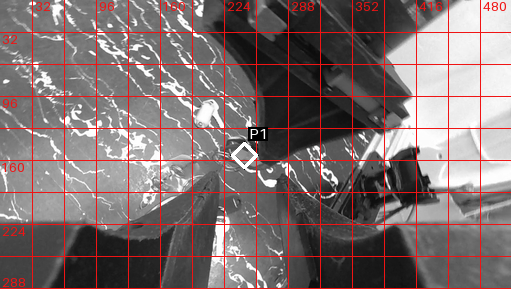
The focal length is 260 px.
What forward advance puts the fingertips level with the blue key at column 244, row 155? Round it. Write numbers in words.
Three centimetres.
